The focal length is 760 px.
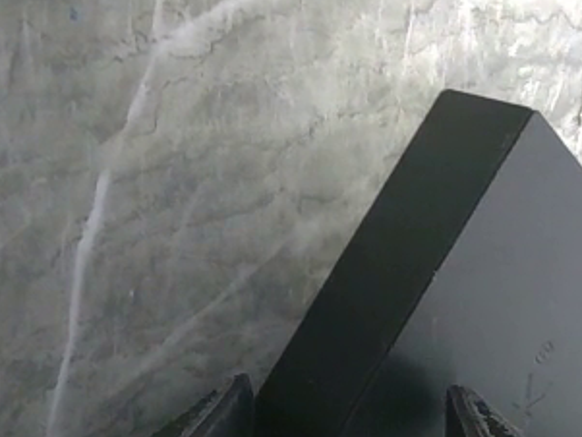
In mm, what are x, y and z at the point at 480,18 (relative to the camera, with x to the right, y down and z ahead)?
(40, -41, 160)

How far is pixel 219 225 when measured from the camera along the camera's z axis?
0.459 ft

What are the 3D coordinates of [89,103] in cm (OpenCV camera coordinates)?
(-3.0, -1.7, 12.2)

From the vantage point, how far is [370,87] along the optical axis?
150mm

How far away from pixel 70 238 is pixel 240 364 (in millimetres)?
44

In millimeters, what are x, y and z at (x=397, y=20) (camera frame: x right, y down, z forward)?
(21, -38, 149)

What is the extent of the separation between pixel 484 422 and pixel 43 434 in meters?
0.07

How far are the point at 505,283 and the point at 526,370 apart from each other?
0.082ft

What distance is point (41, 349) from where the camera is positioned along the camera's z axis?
0.13 metres

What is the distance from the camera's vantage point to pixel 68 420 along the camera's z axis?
0.440ft

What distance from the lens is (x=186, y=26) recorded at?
0.13 m

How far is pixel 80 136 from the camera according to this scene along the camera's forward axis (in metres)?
0.12

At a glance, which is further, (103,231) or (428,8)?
(428,8)

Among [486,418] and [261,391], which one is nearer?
[486,418]

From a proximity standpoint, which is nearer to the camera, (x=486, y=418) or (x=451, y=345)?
(x=486, y=418)

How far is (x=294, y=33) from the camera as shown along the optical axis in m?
0.14

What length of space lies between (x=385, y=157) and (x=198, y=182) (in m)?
0.04

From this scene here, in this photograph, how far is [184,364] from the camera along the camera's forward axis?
0.14 metres

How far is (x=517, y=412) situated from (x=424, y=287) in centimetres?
4.7

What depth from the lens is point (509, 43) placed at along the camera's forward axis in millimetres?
166

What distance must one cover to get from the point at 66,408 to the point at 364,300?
5.8 centimetres
